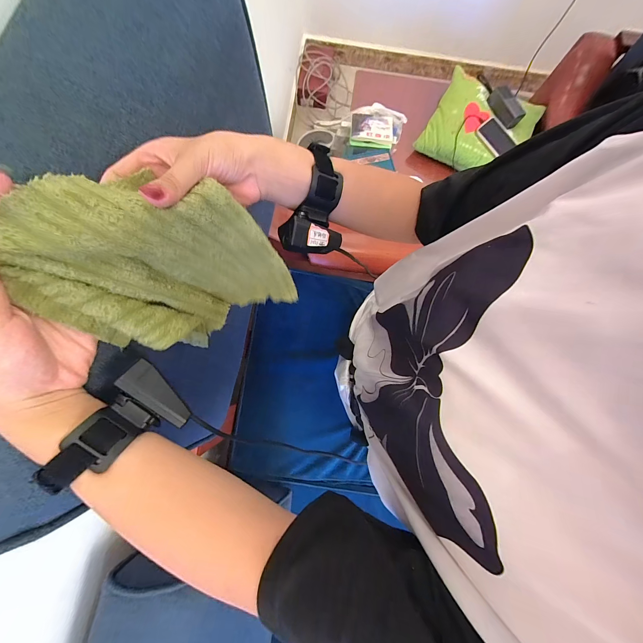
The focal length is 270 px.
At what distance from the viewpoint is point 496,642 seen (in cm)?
13.9

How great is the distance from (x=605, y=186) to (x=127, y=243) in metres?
0.33

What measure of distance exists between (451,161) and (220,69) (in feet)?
2.83

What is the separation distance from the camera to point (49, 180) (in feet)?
0.60

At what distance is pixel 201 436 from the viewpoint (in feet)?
1.68

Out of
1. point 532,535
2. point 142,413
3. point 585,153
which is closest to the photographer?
point 532,535

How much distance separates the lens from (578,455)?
0.468ft

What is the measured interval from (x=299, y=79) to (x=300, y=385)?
5.513 feet

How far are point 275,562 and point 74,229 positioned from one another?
0.896ft

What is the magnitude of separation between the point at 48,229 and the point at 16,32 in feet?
0.68

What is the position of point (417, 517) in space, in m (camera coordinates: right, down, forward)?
(0.075, 0.154, 0.215)

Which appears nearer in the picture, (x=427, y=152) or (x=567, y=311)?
(x=567, y=311)

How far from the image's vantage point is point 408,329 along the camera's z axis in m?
0.29

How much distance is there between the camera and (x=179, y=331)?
0.26 metres

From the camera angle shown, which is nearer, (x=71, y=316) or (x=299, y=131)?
(x=71, y=316)

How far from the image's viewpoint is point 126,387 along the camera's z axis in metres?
0.23

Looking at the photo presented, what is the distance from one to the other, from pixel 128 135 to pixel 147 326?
7.22 inches

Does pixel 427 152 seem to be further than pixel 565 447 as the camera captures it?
Yes

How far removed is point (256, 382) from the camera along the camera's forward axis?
88.9 centimetres

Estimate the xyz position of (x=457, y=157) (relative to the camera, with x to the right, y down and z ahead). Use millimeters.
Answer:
(464, -560, 936)

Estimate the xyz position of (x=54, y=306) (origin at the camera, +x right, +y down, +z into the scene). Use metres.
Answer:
(-0.199, -0.011, 0.204)

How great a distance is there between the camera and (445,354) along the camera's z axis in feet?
0.75

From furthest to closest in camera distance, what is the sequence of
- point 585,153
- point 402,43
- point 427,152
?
point 402,43
point 427,152
point 585,153
